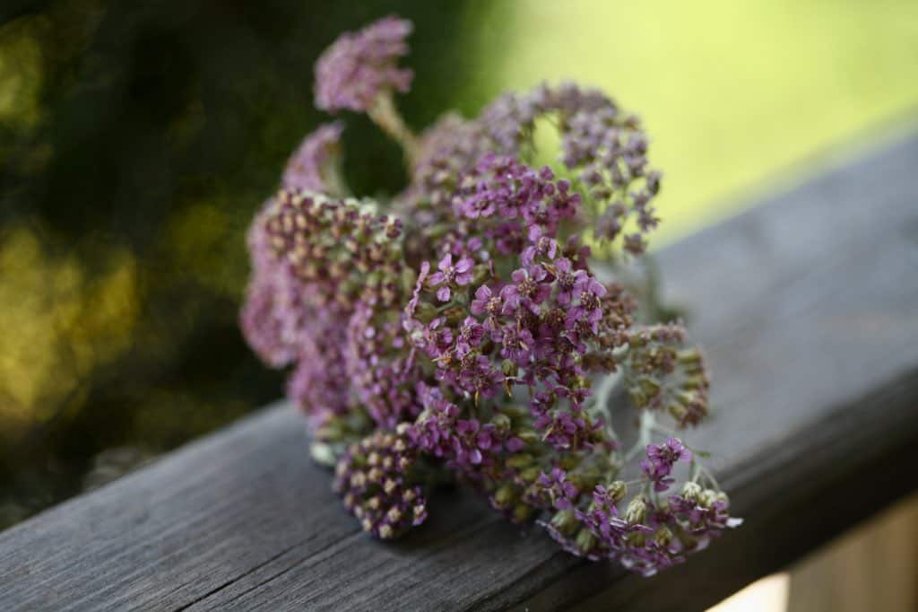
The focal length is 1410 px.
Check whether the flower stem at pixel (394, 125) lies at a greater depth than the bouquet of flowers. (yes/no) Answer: Yes
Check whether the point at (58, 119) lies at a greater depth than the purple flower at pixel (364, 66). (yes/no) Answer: Yes
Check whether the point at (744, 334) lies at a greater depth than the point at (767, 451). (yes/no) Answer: Yes
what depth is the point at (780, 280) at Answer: 15.9 inches
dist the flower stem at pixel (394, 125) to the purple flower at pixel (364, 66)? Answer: 0.7 inches
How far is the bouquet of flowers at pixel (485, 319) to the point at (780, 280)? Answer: 6.2 inches
